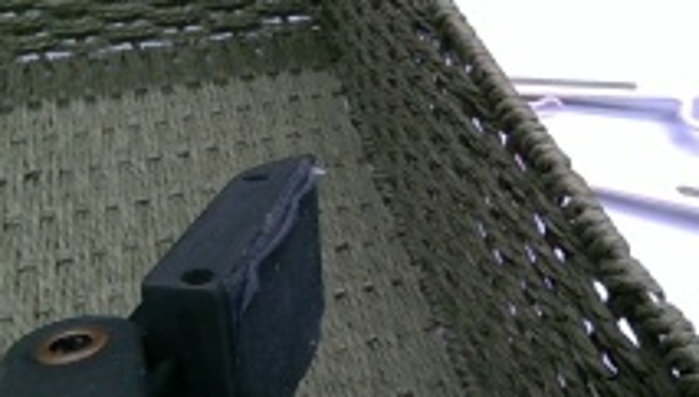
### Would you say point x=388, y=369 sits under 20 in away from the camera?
yep

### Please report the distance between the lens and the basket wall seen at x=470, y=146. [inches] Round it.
8

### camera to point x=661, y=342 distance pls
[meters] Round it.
0.13

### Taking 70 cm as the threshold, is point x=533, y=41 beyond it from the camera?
nope

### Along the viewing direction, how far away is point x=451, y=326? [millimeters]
254

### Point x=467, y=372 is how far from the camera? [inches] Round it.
10

